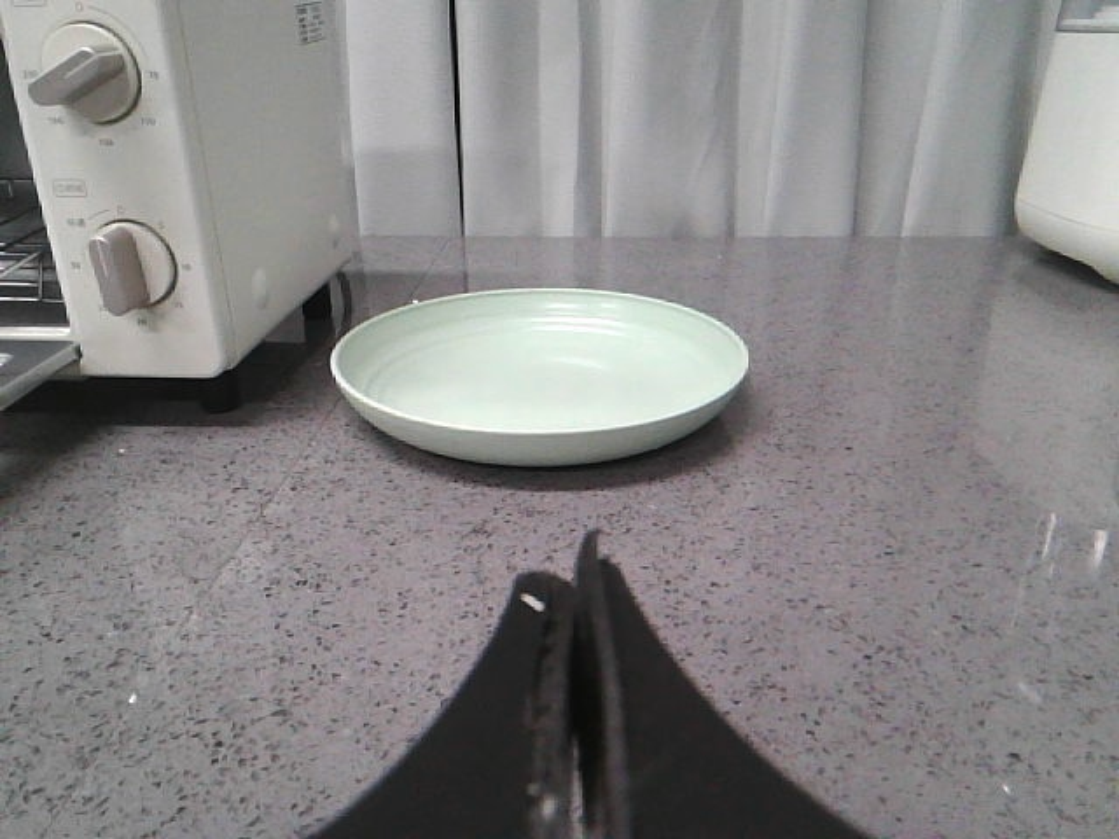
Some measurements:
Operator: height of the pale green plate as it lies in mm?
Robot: 29
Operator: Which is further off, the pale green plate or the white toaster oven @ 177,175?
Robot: pale green plate
